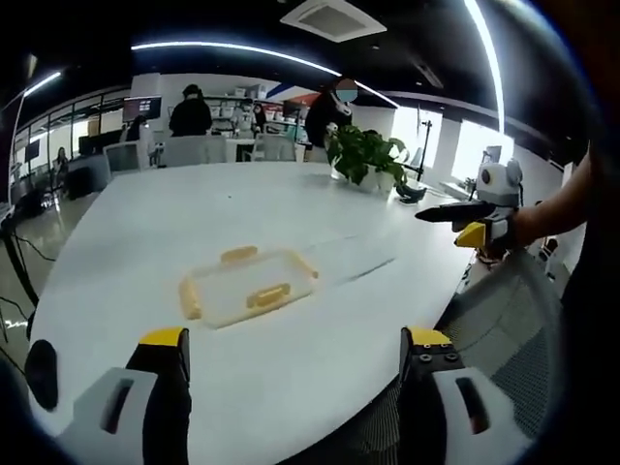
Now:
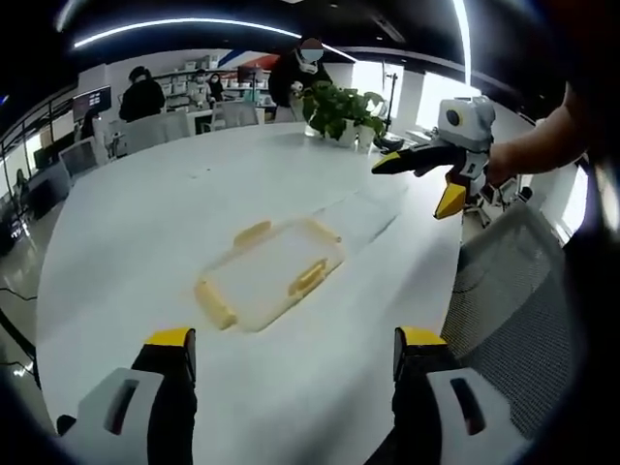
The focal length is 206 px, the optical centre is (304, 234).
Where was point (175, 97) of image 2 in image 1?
[223, 120]
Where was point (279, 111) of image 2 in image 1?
[314, 151]
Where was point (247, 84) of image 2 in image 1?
[292, 120]
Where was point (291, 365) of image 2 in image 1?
[227, 361]
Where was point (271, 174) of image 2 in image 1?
[281, 209]
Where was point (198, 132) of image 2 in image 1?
[238, 159]
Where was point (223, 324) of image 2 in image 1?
[190, 315]
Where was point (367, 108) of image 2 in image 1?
[390, 155]
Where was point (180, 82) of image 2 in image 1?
[229, 107]
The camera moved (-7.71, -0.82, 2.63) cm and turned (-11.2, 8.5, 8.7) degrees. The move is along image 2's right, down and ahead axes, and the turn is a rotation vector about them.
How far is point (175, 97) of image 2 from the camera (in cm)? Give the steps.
Same point in image 1: (223, 120)
Lens distortion: too large to triangulate
Estimated depth ~ 334.1 cm
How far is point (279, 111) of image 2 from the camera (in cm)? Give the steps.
Same point in image 1: (314, 151)
Lens distortion: too large to triangulate
Estimated depth ~ 145.4 cm
